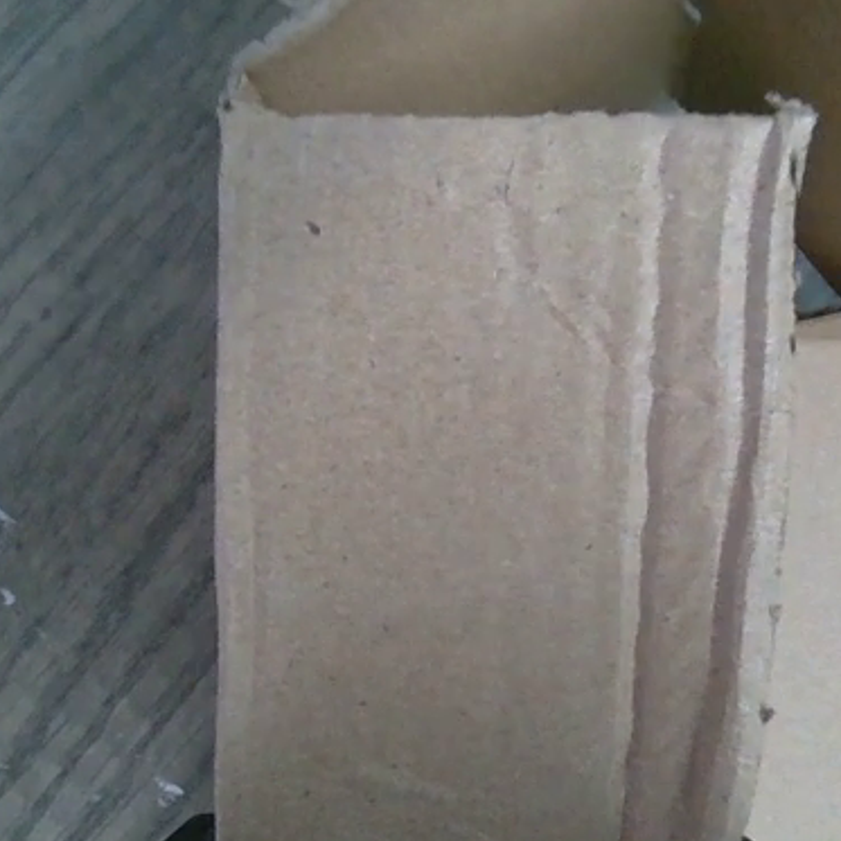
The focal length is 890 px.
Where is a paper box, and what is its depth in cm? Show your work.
Pixel: (508, 289)
Edge pixels: (218, 528), (777, 536)
Apparent size = sqrt((777 - 218)^2 + (536 - 528)^2) = 559 px
Real size: about 4.8 cm
Depth = focal length * real size / apparent size = 890 * 4.8 / 559 = 7.6 cm
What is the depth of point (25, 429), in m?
0.159
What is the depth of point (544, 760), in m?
0.080
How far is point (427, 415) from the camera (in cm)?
7.5
